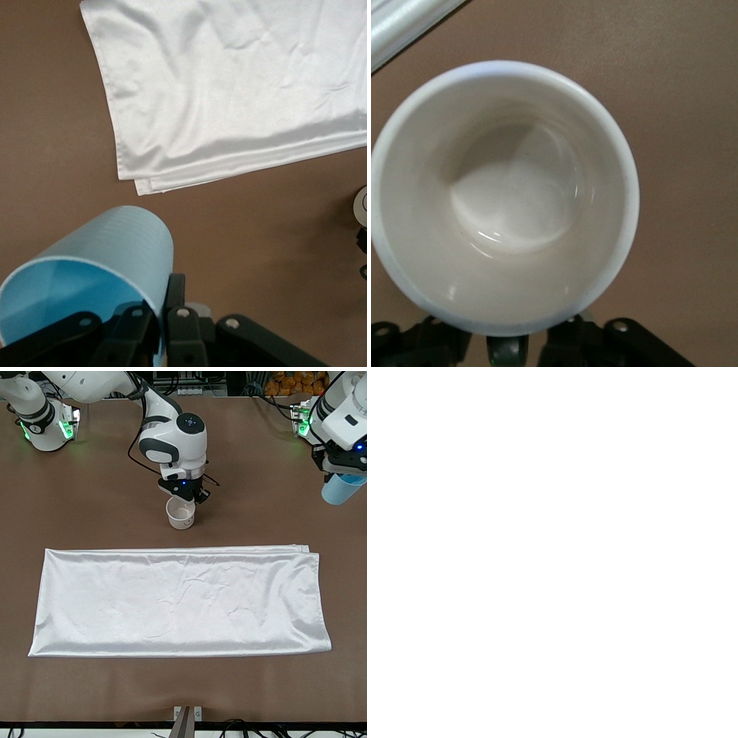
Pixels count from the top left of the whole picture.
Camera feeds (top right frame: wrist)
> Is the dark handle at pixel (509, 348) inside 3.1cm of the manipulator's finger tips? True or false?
False.
